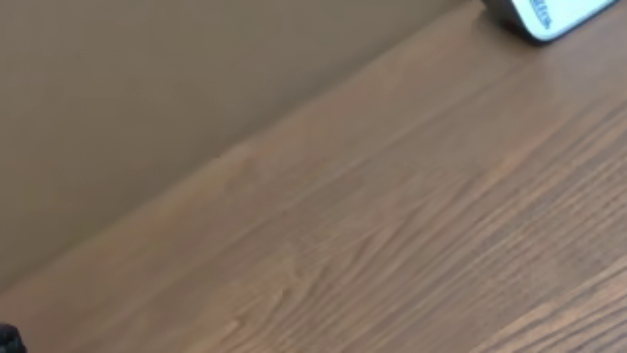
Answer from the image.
closer: the surface at <367, 32> or the surface at <509, 270>:
The surface at <509, 270>.
depth at the surface at <610, 90>:
388 mm.
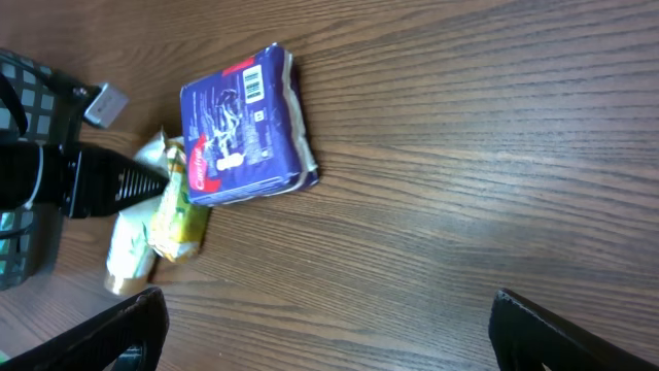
closer: the surface at <379, 48> or the surface at <198, 249>:
The surface at <379, 48>.
depth at the surface at <412, 247>:
281 mm.
